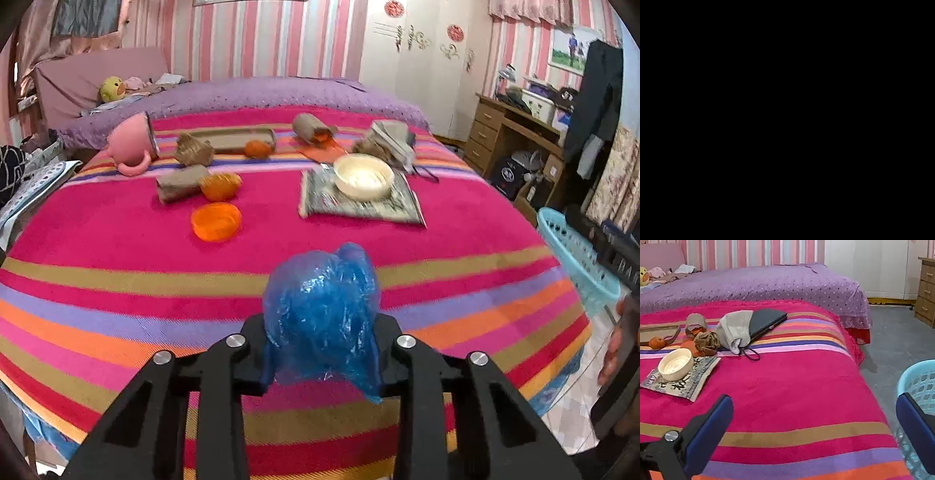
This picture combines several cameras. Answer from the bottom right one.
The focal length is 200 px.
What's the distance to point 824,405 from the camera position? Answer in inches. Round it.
In camera coordinates, point 824,405 has a depth of 9 inches.
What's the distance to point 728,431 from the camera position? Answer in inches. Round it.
In camera coordinates, point 728,431 has a depth of 8 inches.
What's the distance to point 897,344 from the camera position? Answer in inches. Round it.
In camera coordinates, point 897,344 has a depth of 55 inches.
